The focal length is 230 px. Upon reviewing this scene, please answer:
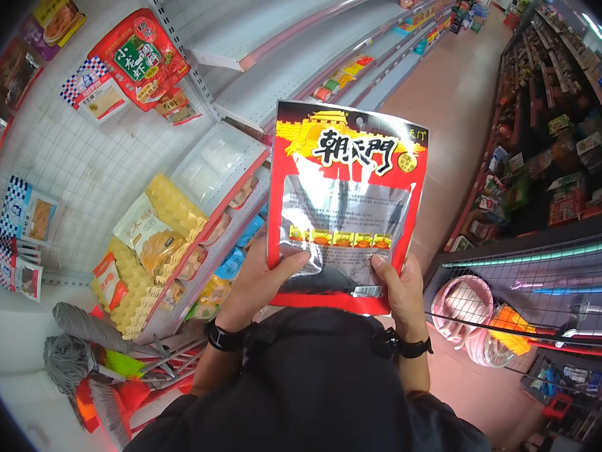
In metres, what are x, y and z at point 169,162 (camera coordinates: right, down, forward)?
(-0.545, -0.260, 0.821)

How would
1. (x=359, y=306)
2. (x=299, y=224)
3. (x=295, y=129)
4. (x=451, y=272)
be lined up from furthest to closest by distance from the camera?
1. (x=451, y=272)
2. (x=359, y=306)
3. (x=299, y=224)
4. (x=295, y=129)

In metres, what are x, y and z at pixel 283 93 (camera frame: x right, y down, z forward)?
(-0.065, -0.460, 0.708)

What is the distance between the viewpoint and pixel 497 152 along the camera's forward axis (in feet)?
3.782

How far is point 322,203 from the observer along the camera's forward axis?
260 mm

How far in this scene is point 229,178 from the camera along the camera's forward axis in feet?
2.554

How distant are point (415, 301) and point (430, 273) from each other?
1176mm

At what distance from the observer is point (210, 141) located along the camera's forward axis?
80.8cm

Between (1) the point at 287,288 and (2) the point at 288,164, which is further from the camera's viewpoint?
(1) the point at 287,288

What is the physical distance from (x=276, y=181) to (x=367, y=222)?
0.384 ft

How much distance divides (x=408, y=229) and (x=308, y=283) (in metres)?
0.145

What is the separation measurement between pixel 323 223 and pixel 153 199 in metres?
0.724

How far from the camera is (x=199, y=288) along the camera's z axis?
38.97 inches

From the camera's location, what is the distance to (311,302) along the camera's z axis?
0.315 m

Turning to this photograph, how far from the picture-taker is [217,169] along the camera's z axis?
30.32 inches

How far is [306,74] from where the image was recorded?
72.1 cm

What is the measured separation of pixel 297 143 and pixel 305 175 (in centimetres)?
3.8

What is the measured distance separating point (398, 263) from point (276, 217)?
17.2 cm

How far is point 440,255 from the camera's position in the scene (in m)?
1.248

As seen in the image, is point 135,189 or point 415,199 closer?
point 415,199

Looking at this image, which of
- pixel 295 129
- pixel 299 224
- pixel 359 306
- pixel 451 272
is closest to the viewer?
pixel 295 129

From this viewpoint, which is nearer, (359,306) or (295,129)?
(295,129)

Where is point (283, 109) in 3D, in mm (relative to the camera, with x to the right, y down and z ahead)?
(-20, -128, 230)
